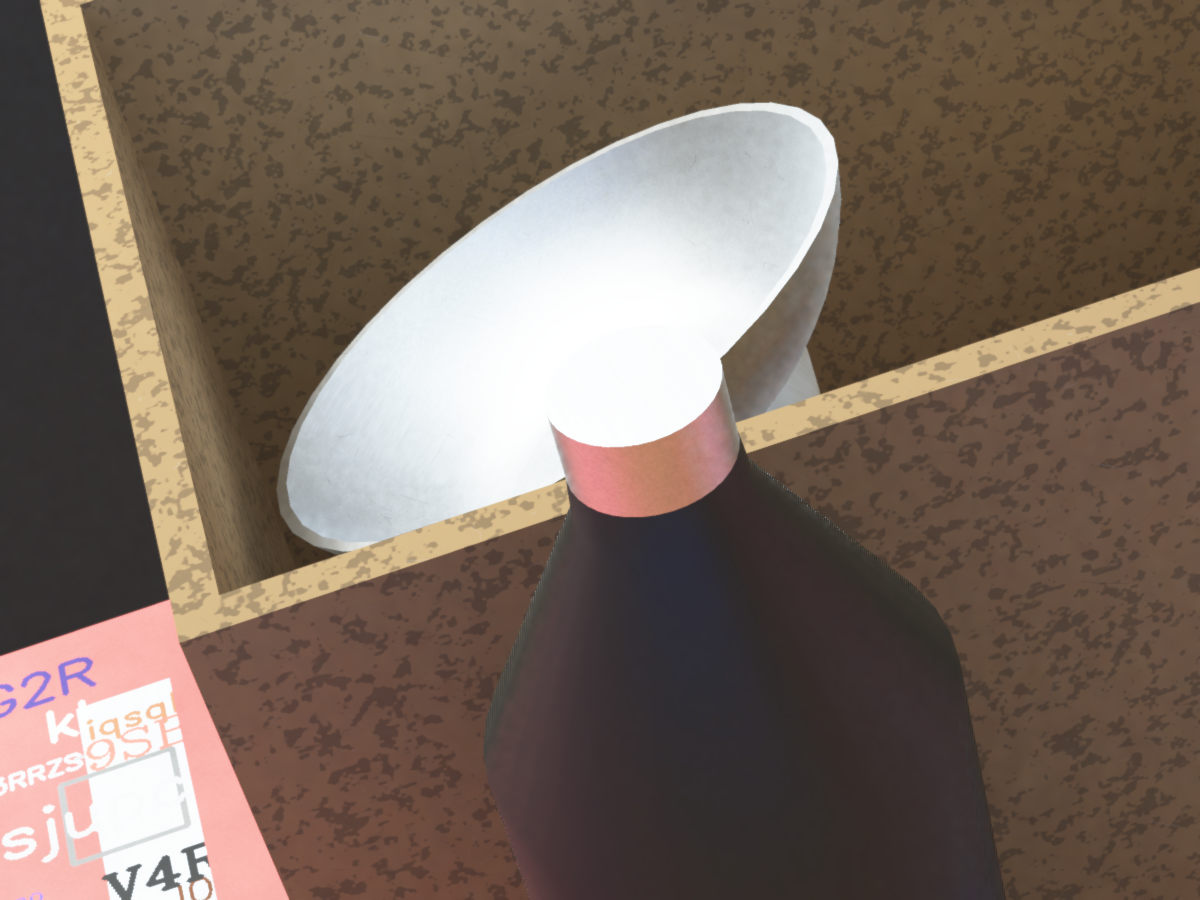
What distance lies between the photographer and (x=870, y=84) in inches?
35.30

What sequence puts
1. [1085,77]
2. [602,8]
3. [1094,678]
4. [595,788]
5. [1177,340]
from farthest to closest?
[1085,77]
[602,8]
[1094,678]
[1177,340]
[595,788]

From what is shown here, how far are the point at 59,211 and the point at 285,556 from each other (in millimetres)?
409

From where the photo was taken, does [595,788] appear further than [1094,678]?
No

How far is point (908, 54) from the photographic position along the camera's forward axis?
35.18 inches

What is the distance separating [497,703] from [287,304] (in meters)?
0.345

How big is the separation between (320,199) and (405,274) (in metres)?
0.037

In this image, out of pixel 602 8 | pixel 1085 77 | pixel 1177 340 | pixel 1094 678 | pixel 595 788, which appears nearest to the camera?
pixel 595 788

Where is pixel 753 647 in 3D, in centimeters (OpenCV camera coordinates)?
(2.6, 3.3, 52.6)

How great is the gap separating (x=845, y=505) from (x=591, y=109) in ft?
0.843

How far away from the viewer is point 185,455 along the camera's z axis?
2.207 ft

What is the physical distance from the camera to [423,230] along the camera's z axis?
0.890 meters

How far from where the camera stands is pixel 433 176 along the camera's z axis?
0.879 meters

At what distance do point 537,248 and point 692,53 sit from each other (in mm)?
84

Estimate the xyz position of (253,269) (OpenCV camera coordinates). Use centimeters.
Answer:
(-9.8, -5.1, 88.4)

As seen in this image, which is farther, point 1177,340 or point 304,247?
point 304,247

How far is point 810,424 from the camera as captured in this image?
63.8 centimetres

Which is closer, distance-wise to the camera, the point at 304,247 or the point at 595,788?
the point at 595,788

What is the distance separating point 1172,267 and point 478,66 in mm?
240

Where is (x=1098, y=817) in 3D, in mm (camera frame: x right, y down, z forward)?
(116, 86, 731)

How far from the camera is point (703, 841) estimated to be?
20.98 inches

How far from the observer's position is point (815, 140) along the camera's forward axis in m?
0.757

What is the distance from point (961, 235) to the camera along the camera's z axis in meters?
0.939
